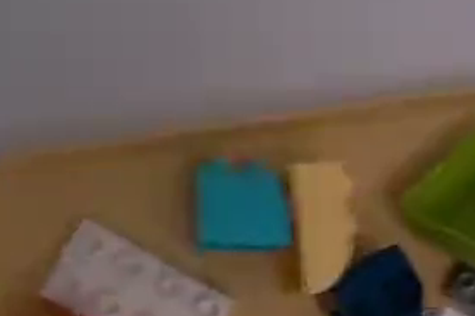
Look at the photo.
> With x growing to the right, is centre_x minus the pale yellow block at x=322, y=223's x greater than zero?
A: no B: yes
A
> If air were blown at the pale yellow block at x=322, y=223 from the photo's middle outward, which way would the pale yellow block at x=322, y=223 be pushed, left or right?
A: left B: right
B
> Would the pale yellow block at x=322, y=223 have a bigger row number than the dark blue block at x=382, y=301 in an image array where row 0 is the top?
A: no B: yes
A
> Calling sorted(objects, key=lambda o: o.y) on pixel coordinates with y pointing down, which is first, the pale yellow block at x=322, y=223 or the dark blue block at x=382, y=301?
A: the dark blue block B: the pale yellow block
B
